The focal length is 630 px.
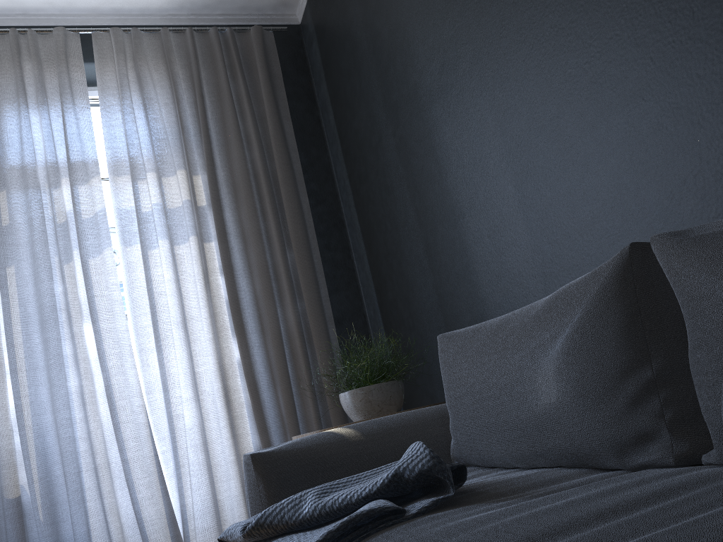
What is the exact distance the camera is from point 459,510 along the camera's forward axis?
105 centimetres

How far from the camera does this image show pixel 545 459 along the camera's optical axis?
4.22 feet

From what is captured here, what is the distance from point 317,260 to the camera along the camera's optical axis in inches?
125

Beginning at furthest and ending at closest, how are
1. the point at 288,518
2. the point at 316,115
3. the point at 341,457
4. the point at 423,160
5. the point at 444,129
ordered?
the point at 316,115
the point at 423,160
the point at 444,129
the point at 341,457
the point at 288,518

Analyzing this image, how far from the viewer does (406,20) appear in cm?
243

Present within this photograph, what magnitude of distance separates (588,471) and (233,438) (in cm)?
193

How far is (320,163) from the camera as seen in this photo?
11.5ft

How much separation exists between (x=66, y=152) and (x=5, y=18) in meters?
0.89

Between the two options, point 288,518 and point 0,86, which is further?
point 0,86

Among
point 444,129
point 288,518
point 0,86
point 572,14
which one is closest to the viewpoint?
point 288,518

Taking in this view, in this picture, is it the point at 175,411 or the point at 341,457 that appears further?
the point at 175,411

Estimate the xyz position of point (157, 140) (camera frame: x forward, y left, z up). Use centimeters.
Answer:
(305, 99, 68)

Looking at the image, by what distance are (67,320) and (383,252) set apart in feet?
4.73

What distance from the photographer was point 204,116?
3150mm

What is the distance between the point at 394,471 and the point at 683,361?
1.78ft

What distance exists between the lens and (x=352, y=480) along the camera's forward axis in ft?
4.40

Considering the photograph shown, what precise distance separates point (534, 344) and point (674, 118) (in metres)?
0.57

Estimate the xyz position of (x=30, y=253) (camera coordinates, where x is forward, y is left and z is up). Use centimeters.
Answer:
(277, 146, 12)

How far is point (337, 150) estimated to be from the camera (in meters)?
3.42

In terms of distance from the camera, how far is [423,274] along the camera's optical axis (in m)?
2.61

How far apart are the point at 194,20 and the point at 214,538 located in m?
2.72

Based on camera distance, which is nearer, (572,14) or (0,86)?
(572,14)

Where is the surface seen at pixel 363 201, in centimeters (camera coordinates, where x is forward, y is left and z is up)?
(314, -1, 40)
